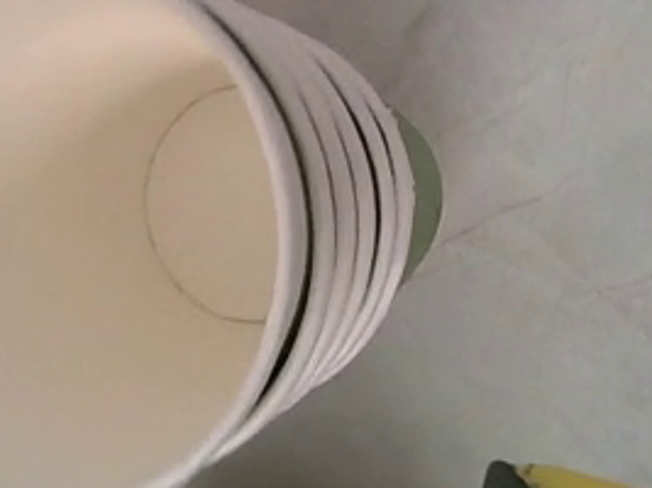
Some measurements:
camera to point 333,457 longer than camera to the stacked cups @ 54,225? Yes
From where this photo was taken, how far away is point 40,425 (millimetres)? 167 millimetres
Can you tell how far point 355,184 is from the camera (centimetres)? 17.0 centimetres
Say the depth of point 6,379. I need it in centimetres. 17.4 centimetres
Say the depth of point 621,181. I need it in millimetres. 301 millimetres
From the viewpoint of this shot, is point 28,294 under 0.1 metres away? No
